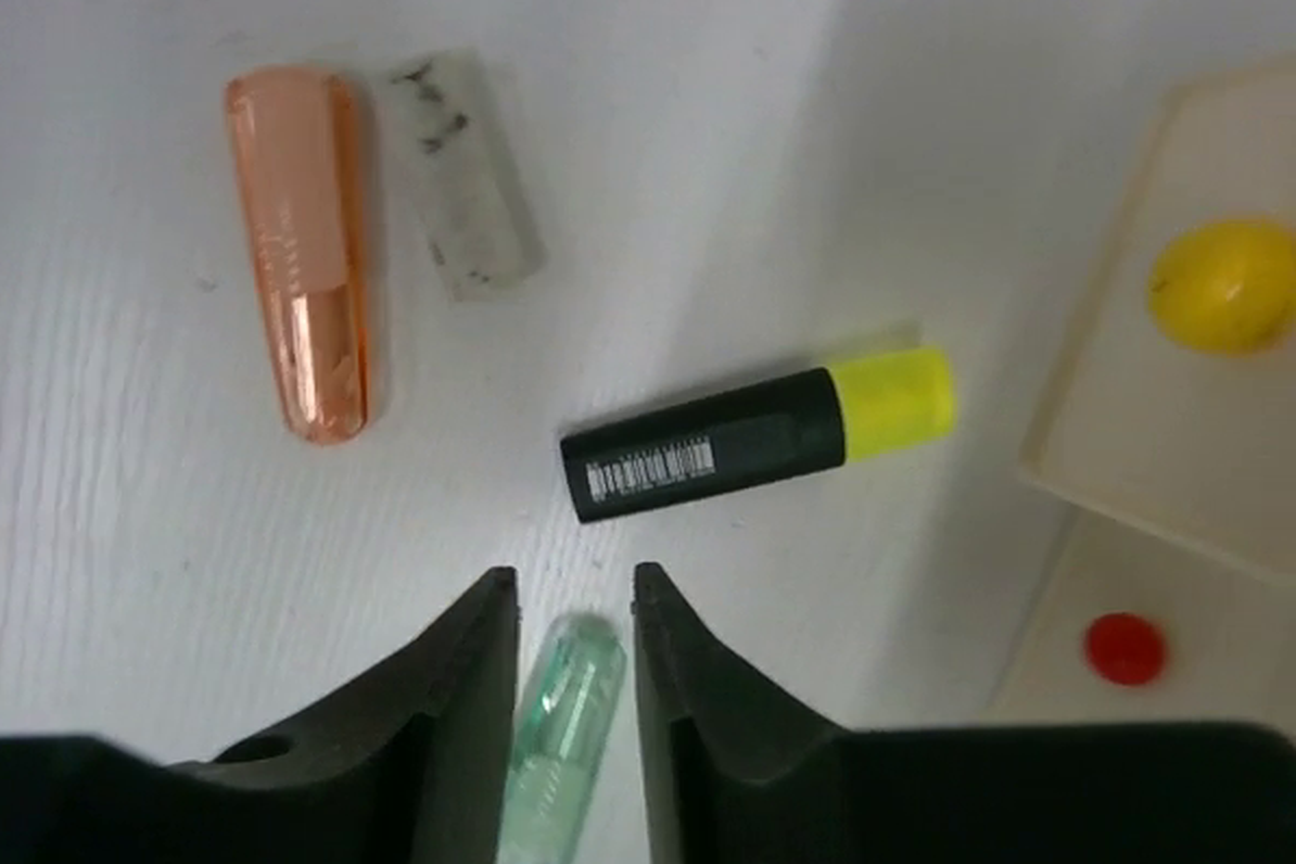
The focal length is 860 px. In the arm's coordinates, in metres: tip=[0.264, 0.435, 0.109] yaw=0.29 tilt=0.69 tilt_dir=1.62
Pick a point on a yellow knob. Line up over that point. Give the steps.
Yellow knob: pixel (1221, 298)
Spot straight below the gripper: (526, 483)
Gap right in the image: about 0.084 m
Gap up in the image: about 0.047 m
Image right, in the arm's axes = (cos(yaw), sin(yaw)) = (cos(0.29), sin(0.29)) = (0.958, 0.286)
Image up, in the arm's axes = (-sin(yaw), cos(yaw)) = (-0.286, 0.958)
Move = gap right * image right + gap up * image up = 0.084 * (0.958, 0.286) + 0.047 * (-0.286, 0.958) = (0.067, 0.069) m
New position = tip + move = (0.264, 0.435) + (0.067, 0.069) = (0.331, 0.504) m
Distance to move = sqrt(0.067^2 + 0.069^2) = 0.096 m
Lined up to begin with (within 0.02 m)? 0.096 >= 0.02, so no
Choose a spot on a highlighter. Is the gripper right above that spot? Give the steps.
Highlighter: pixel (834, 413)
Spot straight below the gripper: (526, 483)
Gap right in the image: about 0.078 m
Gap up in the image: about 0.017 m
Image right, in the arm's axes = (cos(yaw), sin(yaw)) = (cos(0.29), sin(0.29)) = (0.958, 0.286)
Image up, in the arm's axes = (-sin(yaw), cos(yaw)) = (-0.286, 0.958)
Move = gap right * image right + gap up * image up = 0.078 * (0.958, 0.286) + 0.017 * (-0.286, 0.958) = (0.070, 0.039) m
New position = tip + move = (0.264, 0.435) + (0.070, 0.039) = (0.334, 0.474) m
Distance to move = sqrt(0.070^2 + 0.039^2) = 0.080 m
Lined up (within 0.02 m)? 0.080 >= 0.02, so no
